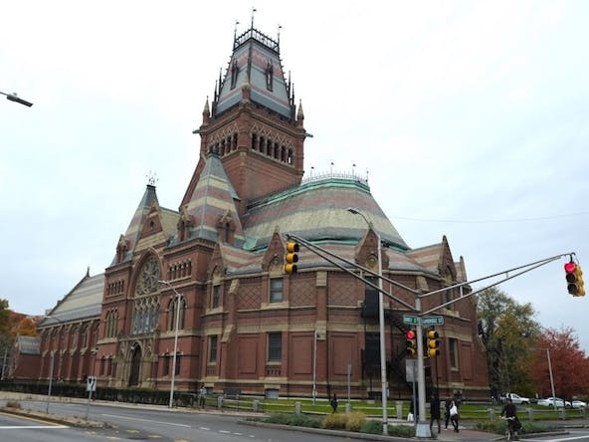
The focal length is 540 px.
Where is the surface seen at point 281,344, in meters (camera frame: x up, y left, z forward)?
(-10.46, 1.14, 45.21)

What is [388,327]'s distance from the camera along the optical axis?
43.9 meters

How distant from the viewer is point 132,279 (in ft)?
200

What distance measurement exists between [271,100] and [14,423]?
5674 centimetres

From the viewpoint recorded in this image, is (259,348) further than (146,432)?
Yes

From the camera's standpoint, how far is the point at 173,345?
169ft

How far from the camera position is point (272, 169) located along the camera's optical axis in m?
68.6

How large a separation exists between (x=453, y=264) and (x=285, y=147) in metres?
29.9

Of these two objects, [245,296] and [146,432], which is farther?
[245,296]

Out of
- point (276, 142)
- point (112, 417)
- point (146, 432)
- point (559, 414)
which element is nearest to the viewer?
point (146, 432)

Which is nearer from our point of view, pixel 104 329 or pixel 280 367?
pixel 280 367

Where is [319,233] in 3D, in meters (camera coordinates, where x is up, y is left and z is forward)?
(-1.18, -2.40, 50.85)

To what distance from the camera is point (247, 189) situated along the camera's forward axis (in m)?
64.6

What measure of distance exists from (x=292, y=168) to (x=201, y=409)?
3852 cm

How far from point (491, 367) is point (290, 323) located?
3838 centimetres

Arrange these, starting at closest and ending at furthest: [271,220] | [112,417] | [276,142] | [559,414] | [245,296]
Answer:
[112,417], [559,414], [245,296], [271,220], [276,142]

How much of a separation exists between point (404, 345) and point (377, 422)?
20145mm

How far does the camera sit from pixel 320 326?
43.0 meters

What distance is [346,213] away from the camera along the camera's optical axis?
51956mm

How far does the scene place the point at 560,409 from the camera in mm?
44869

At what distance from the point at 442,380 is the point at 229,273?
20.7 m

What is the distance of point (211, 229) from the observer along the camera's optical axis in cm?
5422

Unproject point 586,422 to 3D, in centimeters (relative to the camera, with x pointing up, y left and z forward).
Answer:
(-1427, -2067, 3822)
